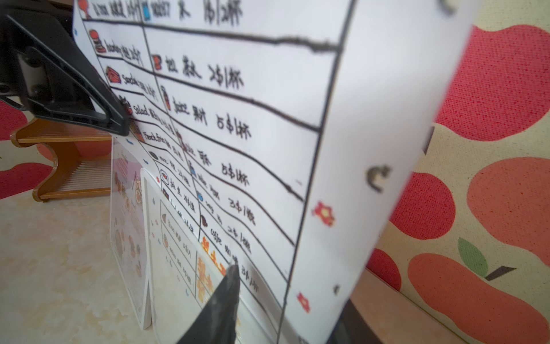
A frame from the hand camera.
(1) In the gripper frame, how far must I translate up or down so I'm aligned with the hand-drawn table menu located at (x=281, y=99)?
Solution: 7.9 centimeters up
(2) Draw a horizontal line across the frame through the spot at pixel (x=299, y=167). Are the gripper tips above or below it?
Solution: below
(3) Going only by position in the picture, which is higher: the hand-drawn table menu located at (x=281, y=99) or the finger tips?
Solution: the hand-drawn table menu located at (x=281, y=99)
